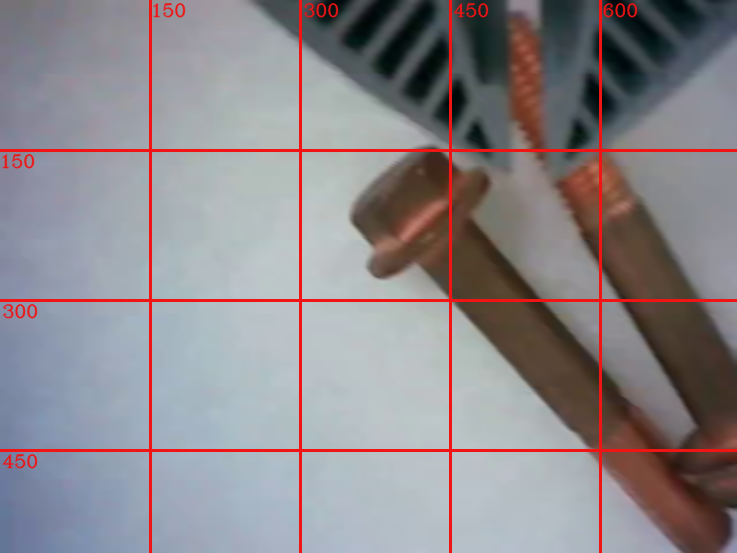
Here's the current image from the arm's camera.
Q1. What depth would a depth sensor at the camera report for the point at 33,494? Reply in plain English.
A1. It's about 5.9 inches away.

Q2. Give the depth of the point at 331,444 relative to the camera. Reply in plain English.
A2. 6.2 inches or so.

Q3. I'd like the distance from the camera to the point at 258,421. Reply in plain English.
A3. 6.3 inches, roughly.

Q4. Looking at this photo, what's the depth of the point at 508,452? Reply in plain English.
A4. It's about 6.3 inches away.

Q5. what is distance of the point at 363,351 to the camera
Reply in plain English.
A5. It's roughly 6.5 inches from the lens.

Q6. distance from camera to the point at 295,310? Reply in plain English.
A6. It's roughly 6.7 inches from the lens.

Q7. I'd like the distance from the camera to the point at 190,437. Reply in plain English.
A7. Depth: 6.2 inches.

